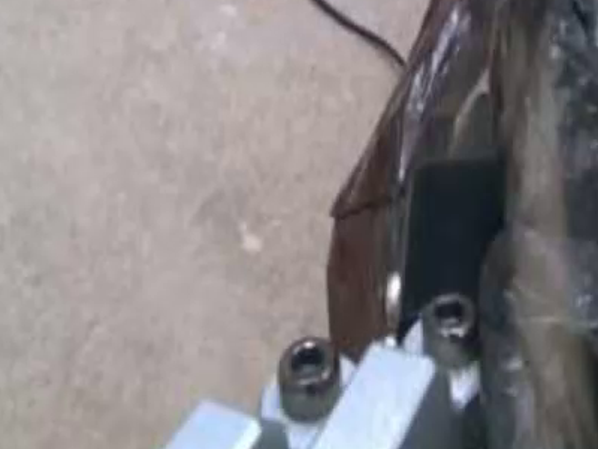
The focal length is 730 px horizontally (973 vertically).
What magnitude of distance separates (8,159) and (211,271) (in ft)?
0.86

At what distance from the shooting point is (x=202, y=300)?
676 mm

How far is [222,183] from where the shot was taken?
0.74 meters

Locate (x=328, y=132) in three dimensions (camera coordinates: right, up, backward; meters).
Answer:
(0.031, 0.070, -0.746)

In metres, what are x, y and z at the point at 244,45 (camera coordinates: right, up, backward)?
(-0.058, 0.150, -0.837)

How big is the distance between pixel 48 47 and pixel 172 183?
0.827 feet

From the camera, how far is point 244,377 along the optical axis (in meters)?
0.63

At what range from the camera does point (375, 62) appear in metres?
0.78

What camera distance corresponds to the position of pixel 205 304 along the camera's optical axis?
67.4cm

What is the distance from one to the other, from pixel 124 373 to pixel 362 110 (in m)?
0.28

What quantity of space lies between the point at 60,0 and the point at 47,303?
1.152 ft

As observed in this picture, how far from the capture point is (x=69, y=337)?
68.8 centimetres

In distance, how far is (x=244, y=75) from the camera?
81.4 cm

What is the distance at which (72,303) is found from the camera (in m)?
0.71

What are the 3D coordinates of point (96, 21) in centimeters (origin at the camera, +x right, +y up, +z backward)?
(-23.1, 18.0, -91.2)

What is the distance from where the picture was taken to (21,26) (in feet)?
3.07

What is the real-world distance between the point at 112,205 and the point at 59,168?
0.262ft
